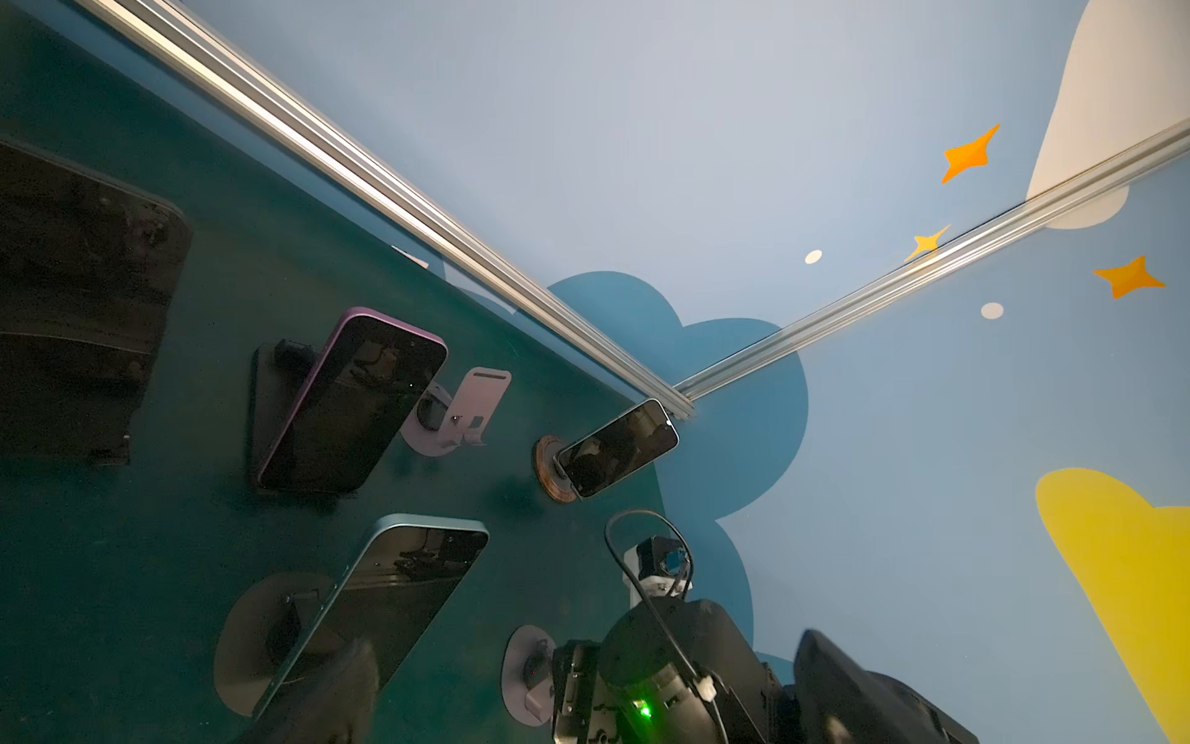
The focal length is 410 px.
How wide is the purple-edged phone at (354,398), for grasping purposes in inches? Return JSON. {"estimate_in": 2.7}
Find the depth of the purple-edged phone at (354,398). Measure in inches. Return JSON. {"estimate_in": 10.8}
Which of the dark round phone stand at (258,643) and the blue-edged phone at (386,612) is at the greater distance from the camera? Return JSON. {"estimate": "dark round phone stand"}
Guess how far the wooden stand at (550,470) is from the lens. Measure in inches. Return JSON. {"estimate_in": 21.4}
